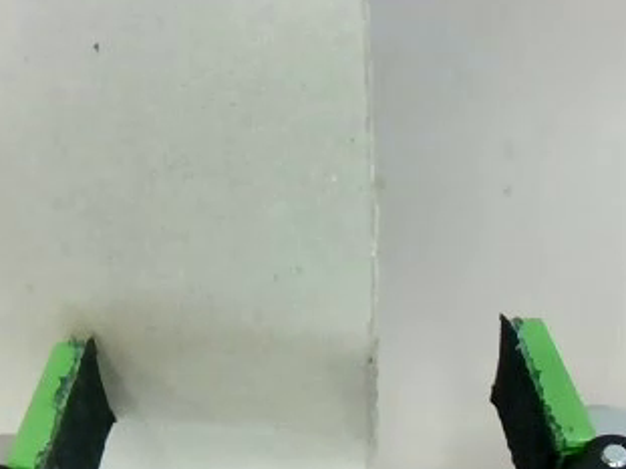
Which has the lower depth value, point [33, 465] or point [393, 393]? Point [33, 465]
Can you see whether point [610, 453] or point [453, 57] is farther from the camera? Point [453, 57]
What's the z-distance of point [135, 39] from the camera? 11.4 centimeters
